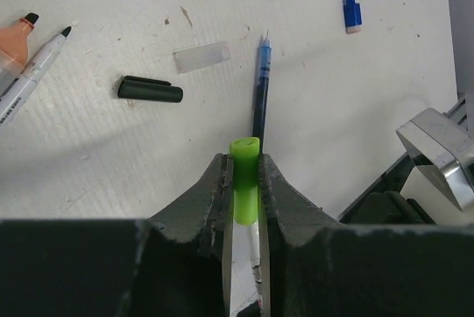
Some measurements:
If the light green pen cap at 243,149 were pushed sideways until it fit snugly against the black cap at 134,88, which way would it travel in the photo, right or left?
Left
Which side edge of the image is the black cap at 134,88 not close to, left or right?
Right
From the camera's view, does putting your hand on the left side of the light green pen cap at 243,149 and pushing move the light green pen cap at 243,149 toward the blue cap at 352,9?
Yes
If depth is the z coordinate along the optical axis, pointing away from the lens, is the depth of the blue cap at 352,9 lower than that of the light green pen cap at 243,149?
No
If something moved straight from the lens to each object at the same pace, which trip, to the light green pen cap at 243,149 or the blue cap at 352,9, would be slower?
The blue cap
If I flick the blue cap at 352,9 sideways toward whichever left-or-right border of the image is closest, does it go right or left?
Right
